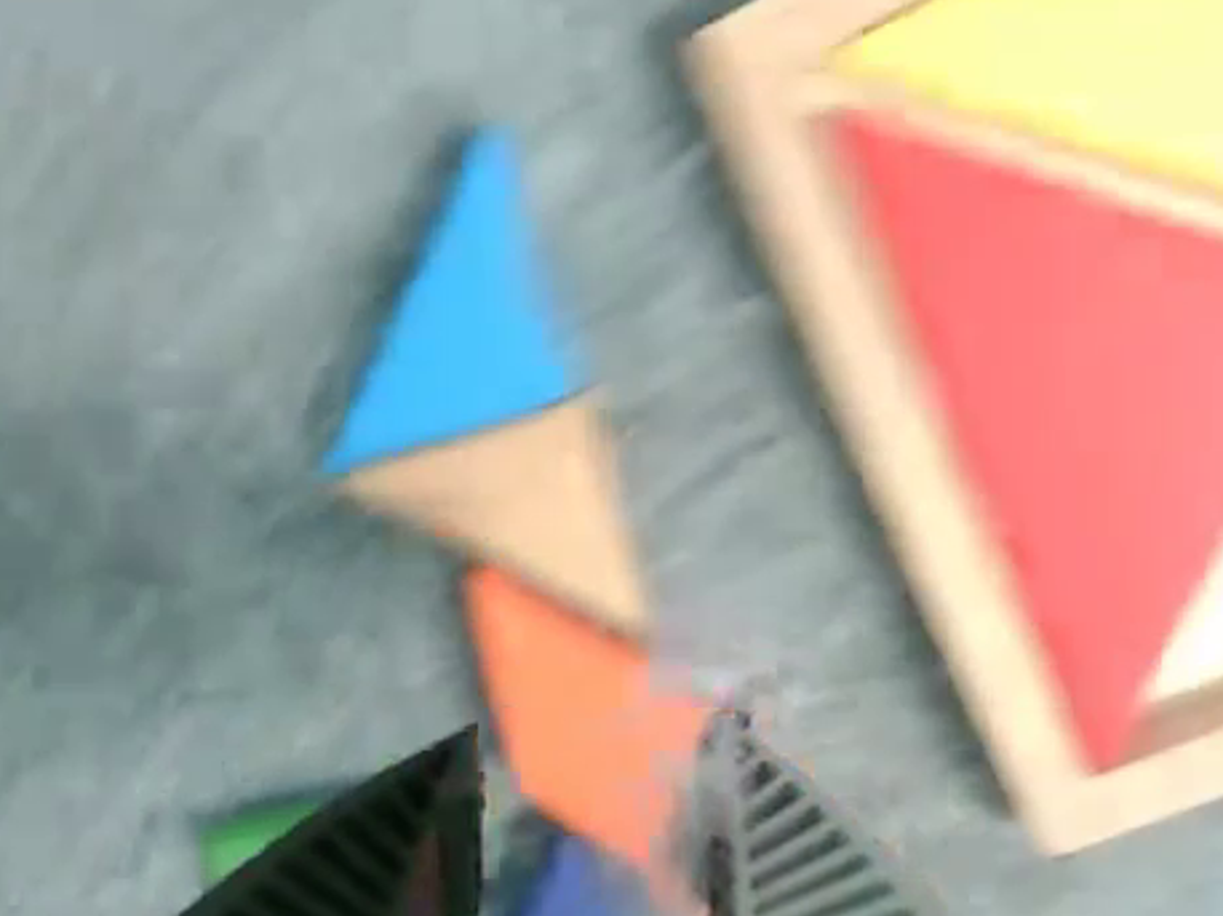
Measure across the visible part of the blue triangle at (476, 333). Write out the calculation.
True size ≈ 2.4 cm
Endpoints: (401, 299), (573, 377)
Size in pixels = √((573 − 401)² + (377 − 299)²) = 189 px
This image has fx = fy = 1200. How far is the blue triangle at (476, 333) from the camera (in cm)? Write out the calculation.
Depth = focal length × true size ÷ size in pixels = 1200 × 2.4 ÷ 189 = 15.2 cm
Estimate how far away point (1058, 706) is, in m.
0.16
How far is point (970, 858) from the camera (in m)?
0.18
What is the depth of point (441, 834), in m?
0.12
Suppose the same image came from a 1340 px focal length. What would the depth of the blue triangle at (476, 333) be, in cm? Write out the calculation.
Depth = focal length × true size ÷ size in pixels = 1340 × 2.4 ÷ 189 = 17.0 cm
